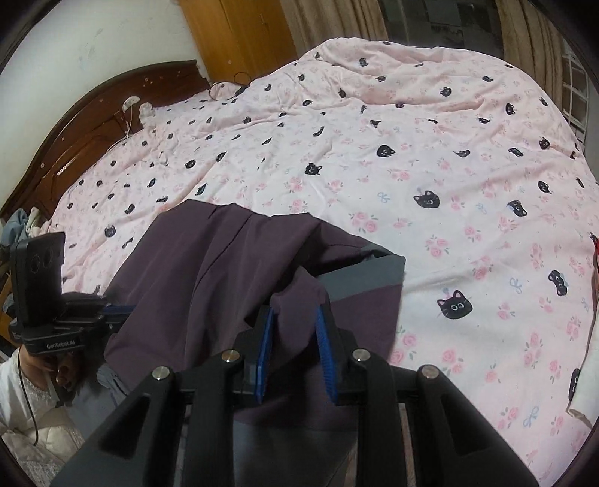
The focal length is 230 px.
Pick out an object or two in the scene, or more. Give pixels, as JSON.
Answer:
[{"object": "wooden headboard", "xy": [86, 127]}]

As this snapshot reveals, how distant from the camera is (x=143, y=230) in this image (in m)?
0.364

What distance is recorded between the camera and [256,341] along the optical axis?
0.085m

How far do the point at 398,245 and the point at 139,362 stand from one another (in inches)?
9.87

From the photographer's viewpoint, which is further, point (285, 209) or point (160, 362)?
point (285, 209)

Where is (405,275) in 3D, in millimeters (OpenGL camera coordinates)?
(98, -20, -184)

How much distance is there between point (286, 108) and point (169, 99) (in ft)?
3.766

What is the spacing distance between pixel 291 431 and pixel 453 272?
0.175 metres

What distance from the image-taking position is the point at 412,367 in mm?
137

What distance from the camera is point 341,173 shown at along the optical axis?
11.98 inches

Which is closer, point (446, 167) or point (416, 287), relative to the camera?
point (416, 287)

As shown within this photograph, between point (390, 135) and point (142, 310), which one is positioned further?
point (390, 135)

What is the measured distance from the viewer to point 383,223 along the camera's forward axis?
23.0cm

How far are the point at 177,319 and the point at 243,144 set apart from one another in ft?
1.574

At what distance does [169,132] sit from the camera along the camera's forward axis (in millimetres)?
827

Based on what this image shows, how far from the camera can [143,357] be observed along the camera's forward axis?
0.454ft

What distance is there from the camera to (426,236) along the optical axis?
20.3 cm

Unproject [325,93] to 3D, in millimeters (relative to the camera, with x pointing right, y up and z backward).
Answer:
(97, 476, -564)
